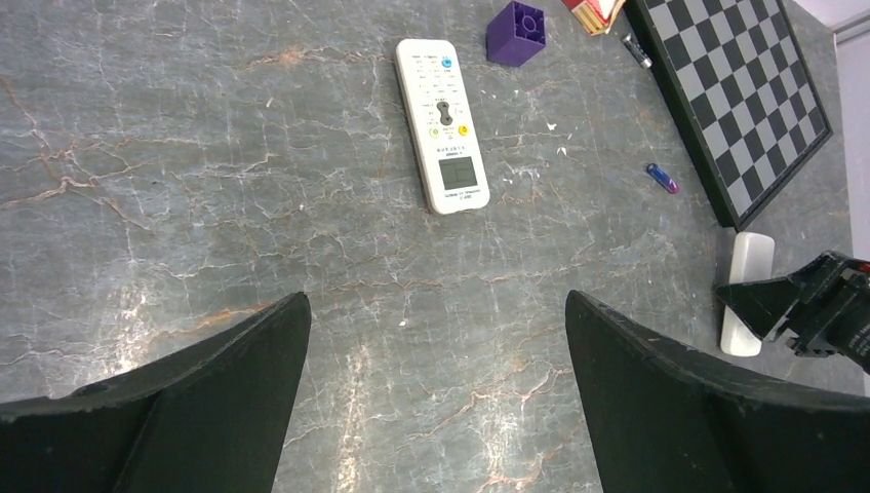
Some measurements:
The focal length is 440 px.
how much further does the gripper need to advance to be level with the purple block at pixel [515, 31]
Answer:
27.4 cm
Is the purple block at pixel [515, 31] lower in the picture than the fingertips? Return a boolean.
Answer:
False
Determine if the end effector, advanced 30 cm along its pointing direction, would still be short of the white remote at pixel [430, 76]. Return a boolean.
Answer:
False
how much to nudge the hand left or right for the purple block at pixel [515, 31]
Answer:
Right by 6.2 cm
